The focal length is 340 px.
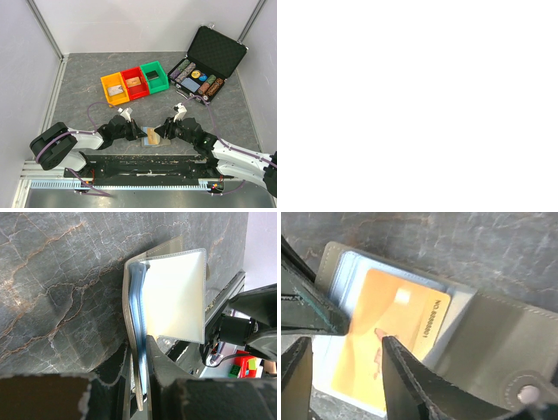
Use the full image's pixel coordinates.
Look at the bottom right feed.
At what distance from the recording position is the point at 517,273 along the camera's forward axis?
218mm

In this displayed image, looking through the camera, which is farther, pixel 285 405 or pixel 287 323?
pixel 287 323

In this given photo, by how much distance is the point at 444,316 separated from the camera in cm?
21.7

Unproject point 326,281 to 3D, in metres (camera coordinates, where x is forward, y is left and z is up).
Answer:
(0.222, 0.062, 0.023)

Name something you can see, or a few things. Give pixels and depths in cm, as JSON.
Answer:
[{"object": "card holder", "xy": [495, 328], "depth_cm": 21.0}, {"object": "orange card", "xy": [384, 306], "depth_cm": 21.8}]

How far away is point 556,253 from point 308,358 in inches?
6.12

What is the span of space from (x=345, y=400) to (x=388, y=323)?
0.066 meters

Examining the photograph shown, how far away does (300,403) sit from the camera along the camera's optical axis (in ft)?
0.342

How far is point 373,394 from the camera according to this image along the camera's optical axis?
23.0 centimetres

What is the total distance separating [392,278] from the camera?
0.217 meters

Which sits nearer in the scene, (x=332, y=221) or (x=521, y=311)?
(x=521, y=311)

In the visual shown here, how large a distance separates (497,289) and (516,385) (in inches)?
2.27

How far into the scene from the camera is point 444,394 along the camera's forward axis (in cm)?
8.6

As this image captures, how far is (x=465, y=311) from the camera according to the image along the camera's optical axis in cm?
21.6

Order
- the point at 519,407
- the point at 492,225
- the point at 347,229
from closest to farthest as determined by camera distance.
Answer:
the point at 519,407
the point at 492,225
the point at 347,229

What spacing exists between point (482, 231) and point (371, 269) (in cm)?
7.5

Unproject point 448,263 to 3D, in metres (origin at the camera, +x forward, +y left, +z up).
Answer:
(0.237, -0.018, 0.035)

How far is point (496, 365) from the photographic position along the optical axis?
0.209 metres
